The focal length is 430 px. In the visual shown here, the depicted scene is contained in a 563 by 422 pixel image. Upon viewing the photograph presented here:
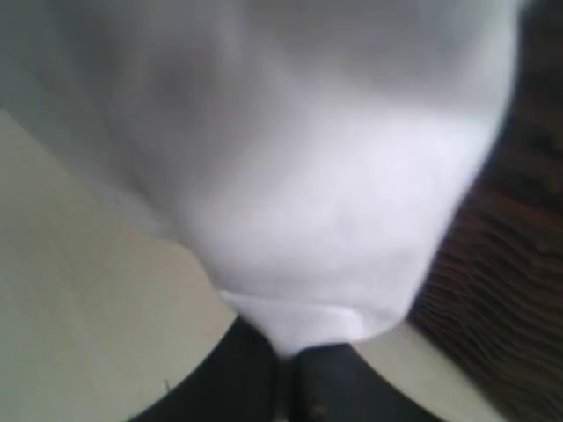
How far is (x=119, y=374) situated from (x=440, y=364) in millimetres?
232

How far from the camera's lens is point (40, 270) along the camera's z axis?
41.4cm

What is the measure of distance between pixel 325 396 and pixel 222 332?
279mm

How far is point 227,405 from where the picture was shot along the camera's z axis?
0.209ft

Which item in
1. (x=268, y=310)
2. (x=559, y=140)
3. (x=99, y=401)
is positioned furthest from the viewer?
(x=99, y=401)

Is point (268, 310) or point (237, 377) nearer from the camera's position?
point (237, 377)

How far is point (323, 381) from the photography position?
7.2 centimetres

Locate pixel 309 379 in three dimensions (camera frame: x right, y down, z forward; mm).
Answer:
(5, 31, 73)

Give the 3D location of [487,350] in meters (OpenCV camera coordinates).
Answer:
(0.108, 0.081, 0.228)

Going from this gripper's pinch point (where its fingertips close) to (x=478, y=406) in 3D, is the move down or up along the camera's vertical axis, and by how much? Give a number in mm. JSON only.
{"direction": "down", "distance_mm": 93}

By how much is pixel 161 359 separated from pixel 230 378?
287mm

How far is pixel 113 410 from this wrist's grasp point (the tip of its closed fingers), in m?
0.260

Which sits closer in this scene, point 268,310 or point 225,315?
point 268,310

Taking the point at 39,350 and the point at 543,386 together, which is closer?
the point at 543,386

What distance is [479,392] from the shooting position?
0.262m

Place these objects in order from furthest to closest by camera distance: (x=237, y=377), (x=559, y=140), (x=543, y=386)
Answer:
(x=543, y=386), (x=559, y=140), (x=237, y=377)

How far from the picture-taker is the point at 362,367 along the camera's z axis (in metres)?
0.077

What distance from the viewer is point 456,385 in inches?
10.51

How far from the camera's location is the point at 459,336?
0.249 metres

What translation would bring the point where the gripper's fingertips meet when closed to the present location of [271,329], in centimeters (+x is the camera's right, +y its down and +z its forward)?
(-0.1, -0.4, -3.0)

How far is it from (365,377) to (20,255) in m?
0.450

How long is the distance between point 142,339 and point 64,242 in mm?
151

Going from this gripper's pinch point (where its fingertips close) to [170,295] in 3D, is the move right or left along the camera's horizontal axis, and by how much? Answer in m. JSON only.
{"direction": "left", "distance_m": 0.091}

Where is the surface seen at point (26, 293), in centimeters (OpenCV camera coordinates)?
(-23.1, 9.1, 40.1)

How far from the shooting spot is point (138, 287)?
377 mm

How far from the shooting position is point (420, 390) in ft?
0.886

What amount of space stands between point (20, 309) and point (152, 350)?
0.145 m
